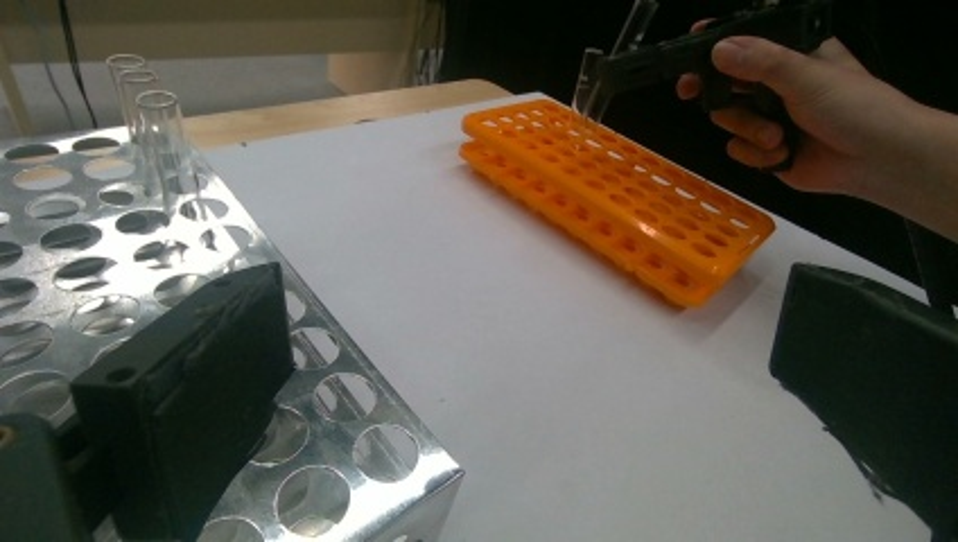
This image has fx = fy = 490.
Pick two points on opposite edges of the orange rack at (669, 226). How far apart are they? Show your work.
True size ~ 24.4 cm
Edges: (465, 116), (737, 268)
Size in pixels = sqrt((737 - 465)**2 + (268 - 116)**2) = 312 px
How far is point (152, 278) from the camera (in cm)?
17.6
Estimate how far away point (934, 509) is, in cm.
6.6
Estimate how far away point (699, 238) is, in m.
0.338
